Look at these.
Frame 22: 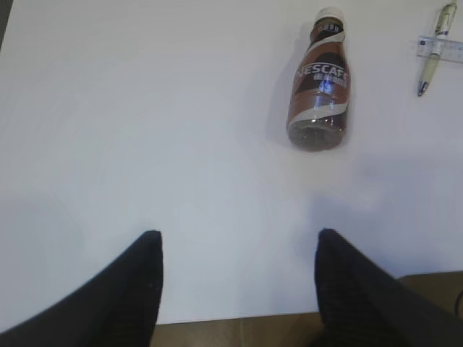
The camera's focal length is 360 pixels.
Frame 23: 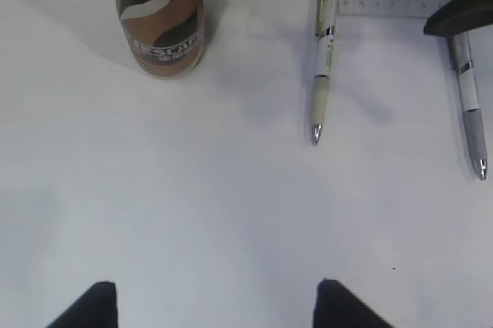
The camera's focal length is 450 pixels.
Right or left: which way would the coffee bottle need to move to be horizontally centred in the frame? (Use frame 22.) Left.
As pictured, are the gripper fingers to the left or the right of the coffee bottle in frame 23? Right.
